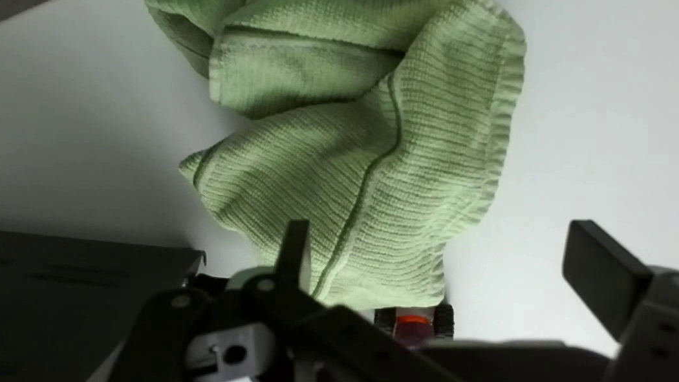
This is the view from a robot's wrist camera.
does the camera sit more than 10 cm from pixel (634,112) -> Yes.
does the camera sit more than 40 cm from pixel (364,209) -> No.
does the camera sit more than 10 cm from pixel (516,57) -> Yes.
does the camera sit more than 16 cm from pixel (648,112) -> Yes.
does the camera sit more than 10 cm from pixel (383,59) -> Yes.
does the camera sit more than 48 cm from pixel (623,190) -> No.
